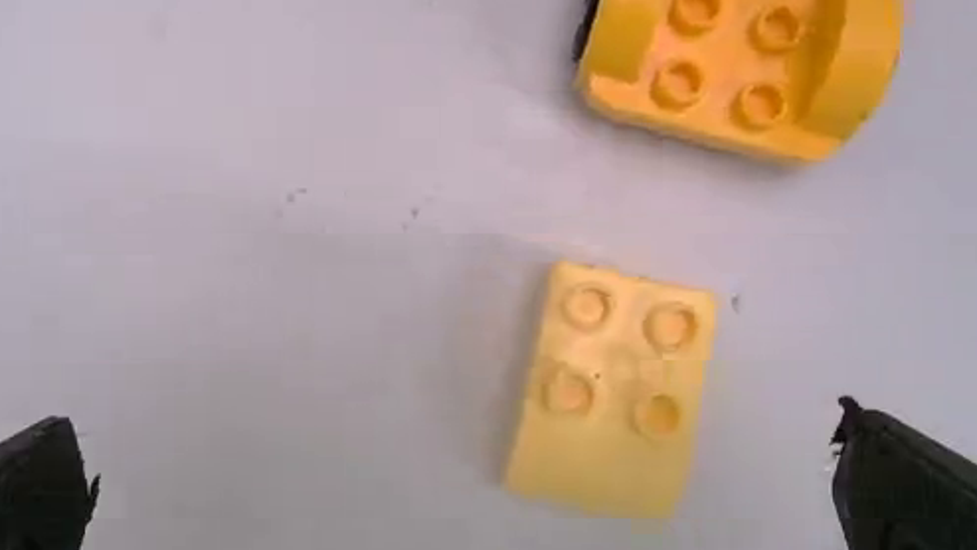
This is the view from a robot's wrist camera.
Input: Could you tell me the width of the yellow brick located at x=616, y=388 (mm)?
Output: 32 millimeters
